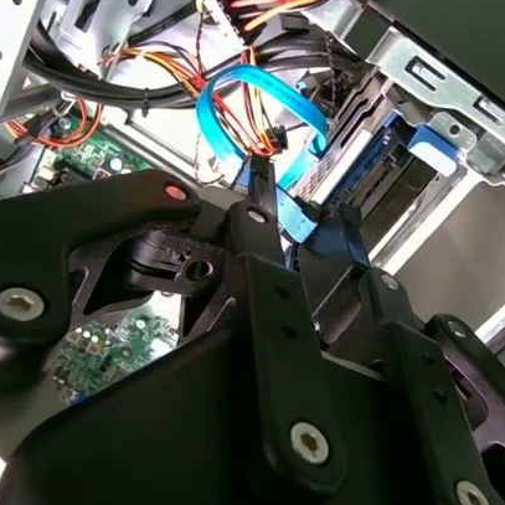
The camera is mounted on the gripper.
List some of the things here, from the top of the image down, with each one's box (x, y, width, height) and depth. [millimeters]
- black cable: [127, 0, 70, 47], 307 mm
- black cable: [26, 36, 329, 73], 237 mm
- green circuit board: [56, 117, 97, 62], 330 mm
- blue plastic latch: [408, 127, 50, 49], 159 mm
- blue plastic latch: [277, 186, 41, 57], 151 mm
- green circuit board: [52, 306, 125, 98], 405 mm

